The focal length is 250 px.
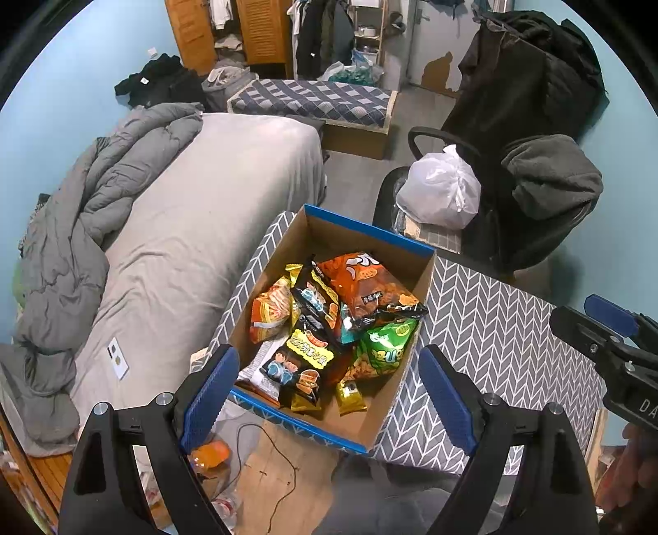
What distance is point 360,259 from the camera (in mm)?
345

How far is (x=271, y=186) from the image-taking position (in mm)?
928

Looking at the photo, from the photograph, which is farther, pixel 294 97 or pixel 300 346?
pixel 294 97

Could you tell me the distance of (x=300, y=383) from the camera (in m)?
0.308

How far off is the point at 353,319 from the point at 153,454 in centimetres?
26.1

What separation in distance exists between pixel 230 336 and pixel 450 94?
3.120 metres

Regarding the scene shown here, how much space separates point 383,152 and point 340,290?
4.804 feet

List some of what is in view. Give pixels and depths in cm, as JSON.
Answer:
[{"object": "topmost green packet", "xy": [385, 350], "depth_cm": 29.8}]

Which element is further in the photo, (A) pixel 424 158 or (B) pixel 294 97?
(B) pixel 294 97

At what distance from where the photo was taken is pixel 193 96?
1255 mm

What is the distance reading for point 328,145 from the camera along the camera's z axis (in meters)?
1.558

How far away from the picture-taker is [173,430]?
62 millimetres

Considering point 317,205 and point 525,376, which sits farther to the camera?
point 317,205

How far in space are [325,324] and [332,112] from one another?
1.441 metres

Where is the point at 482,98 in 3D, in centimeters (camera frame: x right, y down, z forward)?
(61.7, -71.4, 67.3)

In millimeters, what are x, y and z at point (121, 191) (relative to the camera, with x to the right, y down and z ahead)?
(-955, -395, 827)

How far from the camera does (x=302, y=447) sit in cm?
91.6

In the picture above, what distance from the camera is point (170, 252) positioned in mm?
792
